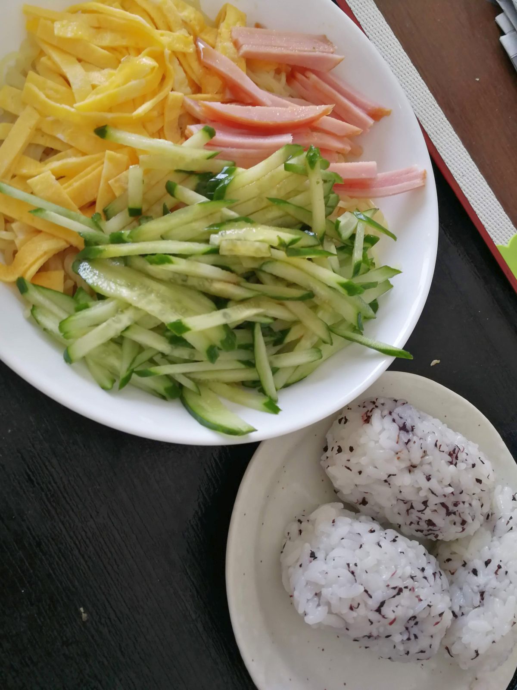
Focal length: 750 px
> Please tell me the depth of the pink ham slice at (263,116) as seen from the camera. (in centimetres) Number only.
30.4
> From where this photo was taken, how far away is the rice ball at (408,470) (centimetres)? Number only.
33.4
> Does the spot at pixel (484,540) appear deeper in the image than the spot at pixel (100,151)? Answer yes or no.
yes
> From this vantage point, how far off is the spot at pixel (334,455) (centimetres)? Number only.
33.4
> What distance is the spot at pixel (208,50) from the camera at (centimetres)? Number only.
30.6
